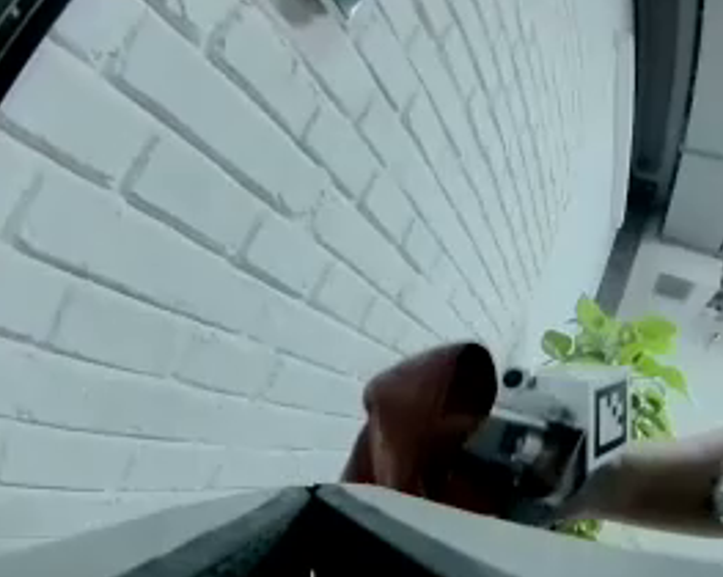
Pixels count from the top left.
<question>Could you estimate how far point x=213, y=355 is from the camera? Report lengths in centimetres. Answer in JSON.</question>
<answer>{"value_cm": 38}</answer>
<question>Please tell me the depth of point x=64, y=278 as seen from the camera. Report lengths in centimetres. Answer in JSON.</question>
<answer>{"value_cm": 25}</answer>
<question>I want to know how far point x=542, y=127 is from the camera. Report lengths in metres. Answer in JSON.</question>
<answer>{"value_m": 0.95}</answer>
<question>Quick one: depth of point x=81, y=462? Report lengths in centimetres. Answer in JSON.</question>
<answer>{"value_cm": 29}</answer>
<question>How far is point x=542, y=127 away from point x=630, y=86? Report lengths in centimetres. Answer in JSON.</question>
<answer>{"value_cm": 129}</answer>
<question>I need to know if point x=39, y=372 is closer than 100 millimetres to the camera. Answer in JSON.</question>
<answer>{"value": false}</answer>
